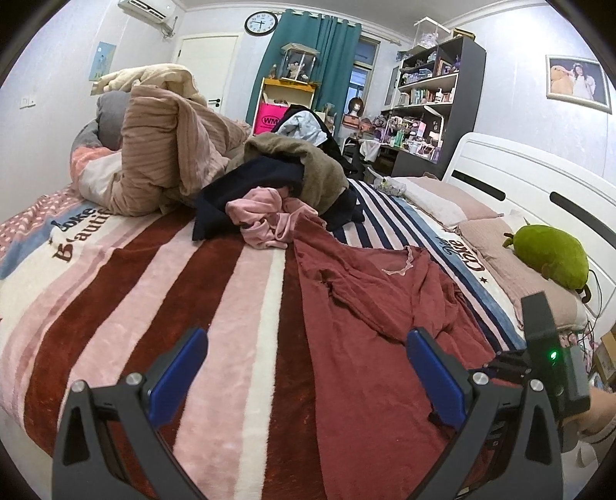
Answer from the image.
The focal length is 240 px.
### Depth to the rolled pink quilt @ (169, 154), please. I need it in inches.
Around 14.3 in.

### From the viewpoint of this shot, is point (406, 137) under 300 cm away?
Yes.

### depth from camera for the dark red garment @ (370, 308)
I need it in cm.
Around 32.1 cm.

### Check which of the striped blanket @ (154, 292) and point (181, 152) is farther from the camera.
Point (181, 152).

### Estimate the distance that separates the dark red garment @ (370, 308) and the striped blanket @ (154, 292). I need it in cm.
Around 29.7 cm.

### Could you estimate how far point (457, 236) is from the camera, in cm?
Around 88.0 cm.

